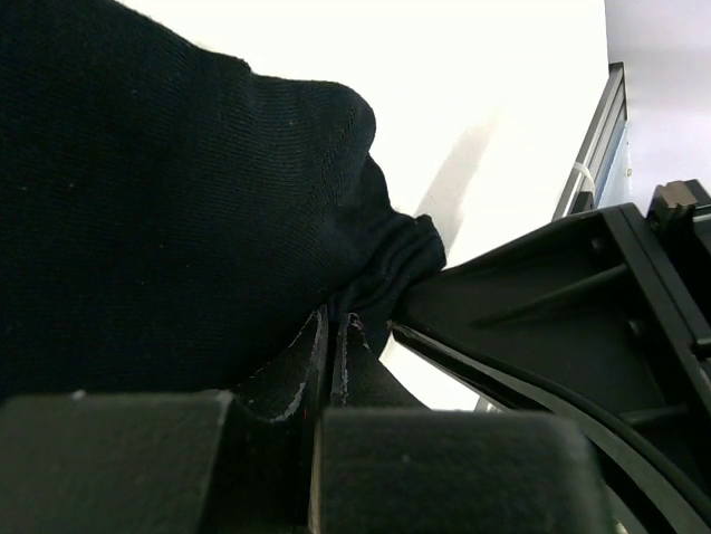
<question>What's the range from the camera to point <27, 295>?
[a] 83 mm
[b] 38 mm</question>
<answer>[a] 83 mm</answer>
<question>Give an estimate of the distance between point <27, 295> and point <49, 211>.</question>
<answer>17 mm.</answer>
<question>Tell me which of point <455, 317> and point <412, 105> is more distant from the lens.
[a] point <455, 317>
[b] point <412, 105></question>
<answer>[b] point <412, 105></answer>
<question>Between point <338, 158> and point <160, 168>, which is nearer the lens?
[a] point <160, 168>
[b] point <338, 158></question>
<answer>[a] point <160, 168></answer>
